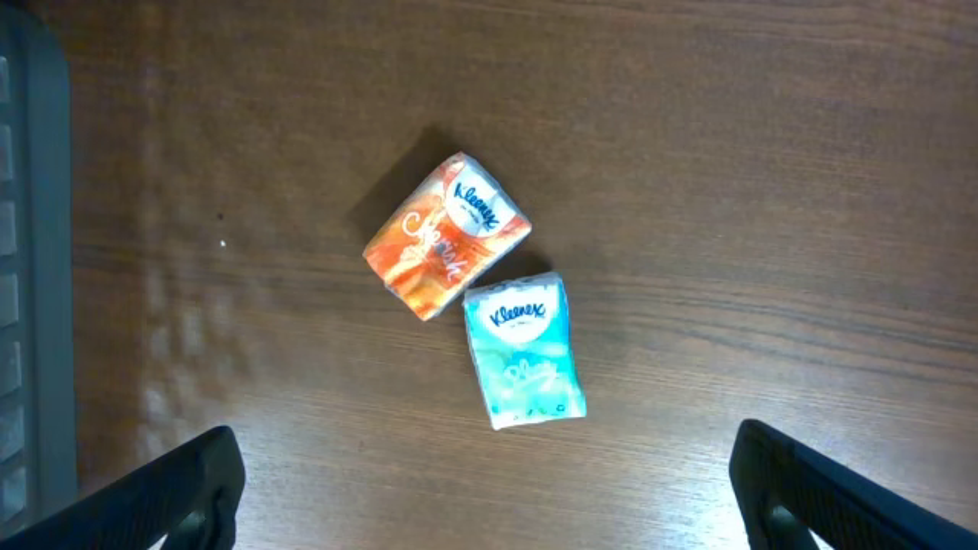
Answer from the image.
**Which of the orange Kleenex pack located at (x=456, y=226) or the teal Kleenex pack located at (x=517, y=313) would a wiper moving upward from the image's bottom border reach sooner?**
the teal Kleenex pack

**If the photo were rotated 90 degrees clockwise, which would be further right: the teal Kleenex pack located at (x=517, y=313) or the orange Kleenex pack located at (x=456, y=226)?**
the orange Kleenex pack

